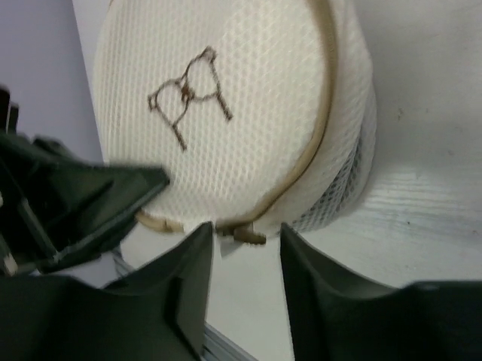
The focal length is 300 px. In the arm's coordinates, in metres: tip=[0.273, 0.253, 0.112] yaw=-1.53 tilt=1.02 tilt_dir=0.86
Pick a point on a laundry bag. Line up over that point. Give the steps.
Laundry bag: at (243, 95)
Going straight down, the gripper lands at: (247, 219)
Offset right in the picture ≈ -0.008 m
Offset up in the picture ≈ 0.061 m
Picture right, in the arm's axes = (cos(yaw), sin(yaw)) = (cos(-1.53), sin(-1.53)) = (0.041, -0.999)
Picture up, in the arm's axes = (-sin(yaw), cos(yaw)) = (0.999, 0.041)
Move = offset right × picture right + offset up × picture up = -0.008 × (0.041, -0.999) + 0.061 × (0.999, 0.041) = (0.061, 0.010) m
Goal = tip + move = (0.273, 0.253) + (0.061, 0.010) = (0.334, 0.263) m
Distance to move = √(0.061² + 0.010²) = 0.062 m
Lined up already (within 0.02 m)? 0.062 ≥ 0.02, so no
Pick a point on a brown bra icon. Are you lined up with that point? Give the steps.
Brown bra icon: at (181, 83)
Going straight down, the gripper lands at: (247, 219)
Offset right in the picture ≈ -0.043 m
Offset up in the picture ≈ 0.068 m
Picture right, in the arm's axes = (cos(yaw), sin(yaw)) = (cos(-1.53), sin(-1.53)) = (0.041, -0.999)
Picture up, in the arm's axes = (-sin(yaw), cos(yaw)) = (0.999, 0.041)
Move = offset right × picture right + offset up × picture up = -0.043 × (0.041, -0.999) + 0.068 × (0.999, 0.041) = (0.066, 0.046) m
Goal = tip + move = (0.273, 0.253) + (0.066, 0.046) = (0.339, 0.299) m
Distance to move = √(0.066² + 0.046²) = 0.080 m
Lined up (within 0.02 m)? 0.080 ≥ 0.02, so no
